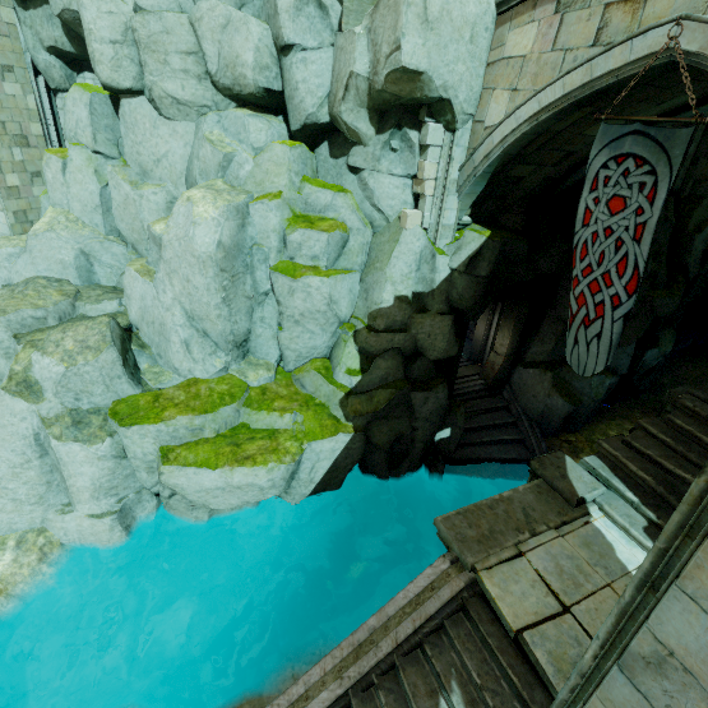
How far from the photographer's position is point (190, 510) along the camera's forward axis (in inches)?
457

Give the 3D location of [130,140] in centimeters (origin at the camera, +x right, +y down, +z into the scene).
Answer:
(-718, -691, 1318)

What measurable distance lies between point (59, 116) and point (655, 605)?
20685mm

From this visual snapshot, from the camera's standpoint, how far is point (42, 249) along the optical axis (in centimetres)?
1388

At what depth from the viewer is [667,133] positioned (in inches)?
236

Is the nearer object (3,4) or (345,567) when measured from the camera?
(345,567)

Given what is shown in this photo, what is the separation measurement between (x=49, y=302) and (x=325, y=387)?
8.73 metres

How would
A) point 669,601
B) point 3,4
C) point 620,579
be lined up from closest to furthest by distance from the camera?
point 669,601, point 620,579, point 3,4

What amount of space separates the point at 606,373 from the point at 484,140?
390 inches

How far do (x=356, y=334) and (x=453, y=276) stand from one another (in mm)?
3300

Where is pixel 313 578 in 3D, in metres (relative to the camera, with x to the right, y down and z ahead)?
(-1.06, 5.95, 11.18)

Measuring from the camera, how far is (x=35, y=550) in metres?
10.6

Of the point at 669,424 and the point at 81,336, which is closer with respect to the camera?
the point at 669,424

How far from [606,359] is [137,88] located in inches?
583

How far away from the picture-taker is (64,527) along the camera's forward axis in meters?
10.9

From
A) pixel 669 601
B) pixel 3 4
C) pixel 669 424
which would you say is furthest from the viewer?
pixel 3 4

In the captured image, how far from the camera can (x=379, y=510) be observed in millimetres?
13274

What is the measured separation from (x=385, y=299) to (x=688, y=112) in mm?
8067

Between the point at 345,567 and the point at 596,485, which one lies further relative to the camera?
the point at 345,567

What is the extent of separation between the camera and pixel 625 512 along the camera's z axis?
6.52 metres

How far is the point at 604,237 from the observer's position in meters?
7.34

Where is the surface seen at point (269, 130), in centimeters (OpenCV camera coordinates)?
(-250, -669, 1203)

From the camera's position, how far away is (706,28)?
541cm
